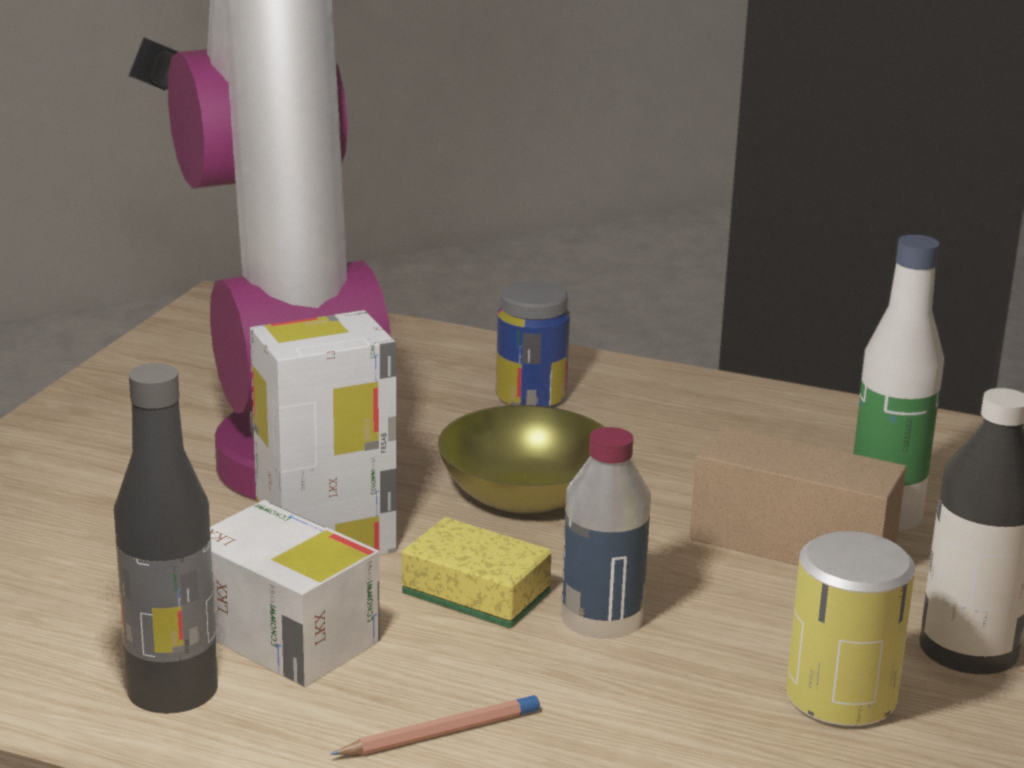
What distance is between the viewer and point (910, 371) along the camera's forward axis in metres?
1.40

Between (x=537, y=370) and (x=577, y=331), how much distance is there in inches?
93.57

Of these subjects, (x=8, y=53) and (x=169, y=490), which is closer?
(x=169, y=490)

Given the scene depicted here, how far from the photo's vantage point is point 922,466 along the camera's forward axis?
1442 millimetres

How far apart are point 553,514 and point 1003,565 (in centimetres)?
37.4

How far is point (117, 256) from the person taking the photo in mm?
4026

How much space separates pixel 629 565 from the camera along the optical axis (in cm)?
128.5

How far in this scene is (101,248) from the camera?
4001mm

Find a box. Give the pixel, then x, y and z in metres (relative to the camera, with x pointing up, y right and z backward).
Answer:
[293,592], at (-0.137, -0.143, -1.216)

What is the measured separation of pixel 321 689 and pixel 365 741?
0.261ft

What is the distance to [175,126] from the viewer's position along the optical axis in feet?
4.92

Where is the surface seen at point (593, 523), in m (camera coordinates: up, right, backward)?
(-0.096, 0.056, -1.269)

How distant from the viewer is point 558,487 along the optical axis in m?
1.42

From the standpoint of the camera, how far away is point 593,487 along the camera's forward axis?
126.8cm

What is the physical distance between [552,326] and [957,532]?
1.542ft

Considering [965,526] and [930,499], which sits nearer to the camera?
[965,526]

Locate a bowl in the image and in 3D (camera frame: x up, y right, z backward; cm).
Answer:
(517, 455), at (-5.9, 0.5, -153.4)

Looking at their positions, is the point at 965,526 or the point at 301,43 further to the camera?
the point at 301,43

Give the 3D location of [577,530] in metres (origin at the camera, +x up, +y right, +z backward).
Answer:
(-0.101, 0.045, -1.280)
